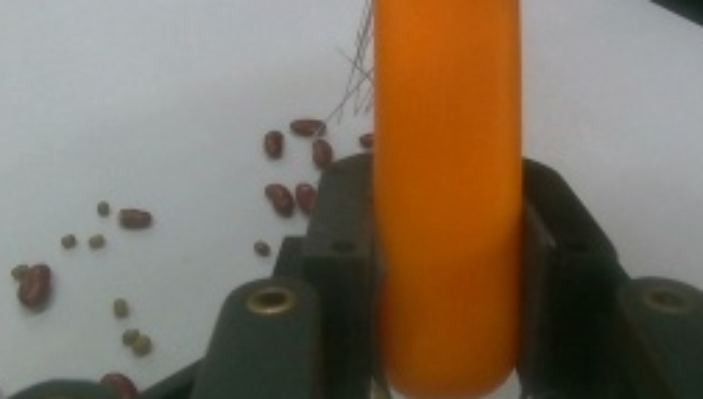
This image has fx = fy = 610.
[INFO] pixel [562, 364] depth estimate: 7.5cm
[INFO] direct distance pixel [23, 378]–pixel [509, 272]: 15.0cm
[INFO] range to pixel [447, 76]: 7.2cm
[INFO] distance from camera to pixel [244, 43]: 32.3cm
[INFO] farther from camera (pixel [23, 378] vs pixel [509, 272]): pixel [23, 378]
